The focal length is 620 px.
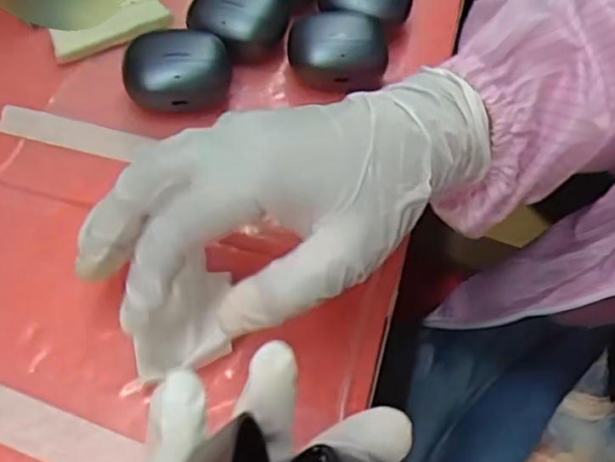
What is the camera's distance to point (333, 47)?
13.27 inches

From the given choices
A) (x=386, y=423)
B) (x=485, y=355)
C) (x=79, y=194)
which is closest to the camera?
(x=386, y=423)

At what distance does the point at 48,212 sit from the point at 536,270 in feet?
0.843

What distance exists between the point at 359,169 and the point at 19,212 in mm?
171

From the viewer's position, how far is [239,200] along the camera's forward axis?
21.2 centimetres

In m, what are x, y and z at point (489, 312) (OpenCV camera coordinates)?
(0.110, 0.049, 0.371)

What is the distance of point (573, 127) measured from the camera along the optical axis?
248 mm

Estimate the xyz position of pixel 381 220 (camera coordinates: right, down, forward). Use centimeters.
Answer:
(2.7, -0.4, 22.1)

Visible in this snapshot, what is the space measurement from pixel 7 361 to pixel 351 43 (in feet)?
0.760

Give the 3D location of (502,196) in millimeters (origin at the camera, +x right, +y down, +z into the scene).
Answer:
(85, -15, 268)

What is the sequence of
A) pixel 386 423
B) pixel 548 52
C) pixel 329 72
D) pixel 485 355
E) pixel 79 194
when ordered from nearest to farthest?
pixel 386 423, pixel 548 52, pixel 79 194, pixel 329 72, pixel 485 355

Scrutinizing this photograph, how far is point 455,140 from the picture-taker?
0.789ft

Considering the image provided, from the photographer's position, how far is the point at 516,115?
0.829ft

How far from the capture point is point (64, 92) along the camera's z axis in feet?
1.113

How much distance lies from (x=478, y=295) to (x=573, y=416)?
0.145 meters

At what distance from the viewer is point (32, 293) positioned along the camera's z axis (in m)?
0.268

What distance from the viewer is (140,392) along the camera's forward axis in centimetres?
24.5

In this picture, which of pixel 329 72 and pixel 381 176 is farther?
pixel 329 72

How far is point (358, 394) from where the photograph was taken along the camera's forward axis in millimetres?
259

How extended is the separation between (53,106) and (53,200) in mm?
66

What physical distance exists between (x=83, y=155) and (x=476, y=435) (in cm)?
25.6

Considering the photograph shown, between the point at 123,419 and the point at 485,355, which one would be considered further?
the point at 485,355

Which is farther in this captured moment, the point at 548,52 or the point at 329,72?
the point at 329,72
